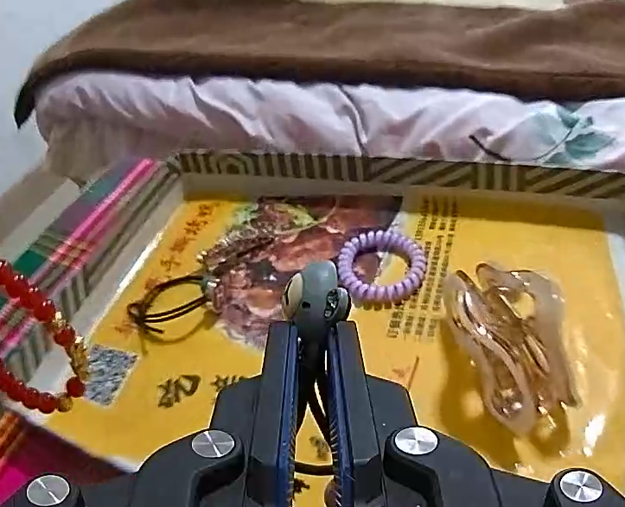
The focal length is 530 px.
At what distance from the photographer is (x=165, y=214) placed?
1.256 feet

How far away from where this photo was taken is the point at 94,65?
0.691m

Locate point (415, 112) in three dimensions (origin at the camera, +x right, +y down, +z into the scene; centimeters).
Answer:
(10.6, -14.3, 52.6)

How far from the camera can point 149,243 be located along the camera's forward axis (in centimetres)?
36.7

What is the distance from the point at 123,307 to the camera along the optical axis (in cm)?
32.7

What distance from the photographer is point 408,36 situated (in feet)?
2.094

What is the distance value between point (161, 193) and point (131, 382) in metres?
0.152

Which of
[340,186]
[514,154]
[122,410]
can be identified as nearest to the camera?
[122,410]

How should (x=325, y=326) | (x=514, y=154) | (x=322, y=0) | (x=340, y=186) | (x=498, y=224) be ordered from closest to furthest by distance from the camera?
1. (x=325, y=326)
2. (x=498, y=224)
3. (x=340, y=186)
4. (x=514, y=154)
5. (x=322, y=0)

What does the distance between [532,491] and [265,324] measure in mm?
233

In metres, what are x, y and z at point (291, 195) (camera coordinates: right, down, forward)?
(-0.015, -0.041, 0.378)

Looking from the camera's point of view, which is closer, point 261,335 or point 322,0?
point 261,335

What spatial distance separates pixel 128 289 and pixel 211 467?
0.287m

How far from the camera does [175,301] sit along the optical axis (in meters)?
0.320

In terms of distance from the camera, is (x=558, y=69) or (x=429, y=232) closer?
(x=429, y=232)

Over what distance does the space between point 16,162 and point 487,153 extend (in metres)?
1.348

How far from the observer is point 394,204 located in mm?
349

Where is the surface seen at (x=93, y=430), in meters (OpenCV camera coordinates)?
(-0.117, 0.098, 0.260)

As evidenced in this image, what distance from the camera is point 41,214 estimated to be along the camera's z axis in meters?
1.395

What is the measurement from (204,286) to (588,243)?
0.237 metres

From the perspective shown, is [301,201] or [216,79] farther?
[216,79]

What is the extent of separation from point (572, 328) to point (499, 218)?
93 millimetres

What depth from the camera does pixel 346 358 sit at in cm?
10.2
